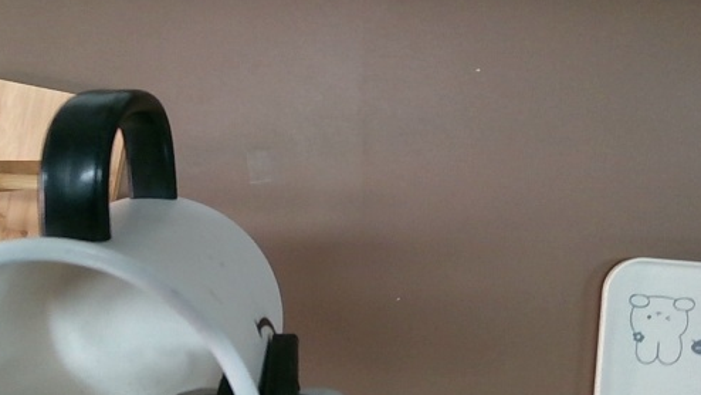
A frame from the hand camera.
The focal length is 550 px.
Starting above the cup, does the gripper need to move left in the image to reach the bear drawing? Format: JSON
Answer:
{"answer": "no"}
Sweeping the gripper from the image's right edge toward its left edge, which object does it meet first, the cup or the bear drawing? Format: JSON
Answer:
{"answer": "the bear drawing"}
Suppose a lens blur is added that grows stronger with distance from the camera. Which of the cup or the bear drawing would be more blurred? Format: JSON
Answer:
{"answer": "the bear drawing"}
